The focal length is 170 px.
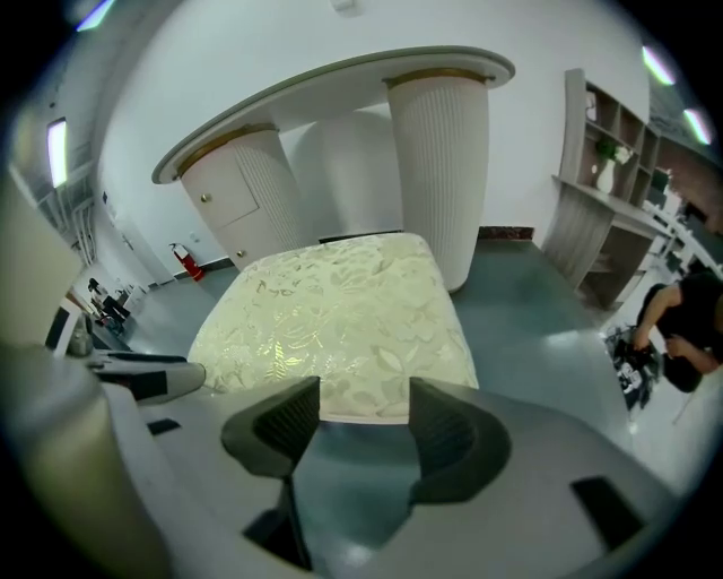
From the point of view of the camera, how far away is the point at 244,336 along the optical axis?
5.04 inches

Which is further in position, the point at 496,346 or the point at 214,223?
the point at 496,346

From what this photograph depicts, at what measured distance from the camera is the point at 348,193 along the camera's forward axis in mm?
841

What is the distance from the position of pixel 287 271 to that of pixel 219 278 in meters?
1.683

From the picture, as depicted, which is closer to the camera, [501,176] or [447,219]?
[447,219]

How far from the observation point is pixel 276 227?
0.522 m

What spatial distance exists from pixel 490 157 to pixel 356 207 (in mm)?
744

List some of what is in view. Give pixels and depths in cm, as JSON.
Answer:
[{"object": "cushion", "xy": [339, 312], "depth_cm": 12.5}]

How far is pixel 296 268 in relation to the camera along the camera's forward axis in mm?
165

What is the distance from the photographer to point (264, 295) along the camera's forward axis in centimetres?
15.0

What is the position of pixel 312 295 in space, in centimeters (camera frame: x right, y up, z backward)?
(-4.2, -0.4, -13.8)

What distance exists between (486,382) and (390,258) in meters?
0.595

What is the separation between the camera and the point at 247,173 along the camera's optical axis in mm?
385

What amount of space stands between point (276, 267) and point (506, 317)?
79.6 cm

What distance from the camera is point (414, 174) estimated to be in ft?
1.361

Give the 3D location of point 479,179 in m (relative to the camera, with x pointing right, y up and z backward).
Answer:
(0.315, 0.301, -0.356)

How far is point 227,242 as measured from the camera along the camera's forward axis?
0.488m
